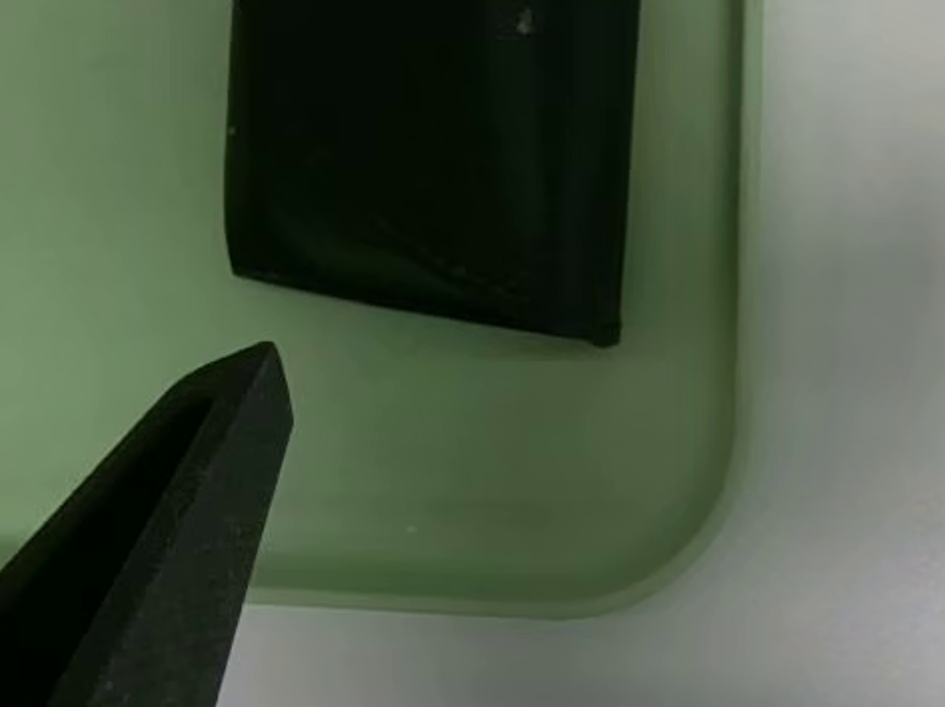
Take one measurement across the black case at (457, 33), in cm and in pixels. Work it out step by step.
True span ≈ 6.4 cm
Edges: (234, 33), (636, 33)
Apparent span = 636 − 234 = 402 px
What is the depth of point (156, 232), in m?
0.240
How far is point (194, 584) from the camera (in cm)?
9.5
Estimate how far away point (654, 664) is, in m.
0.235
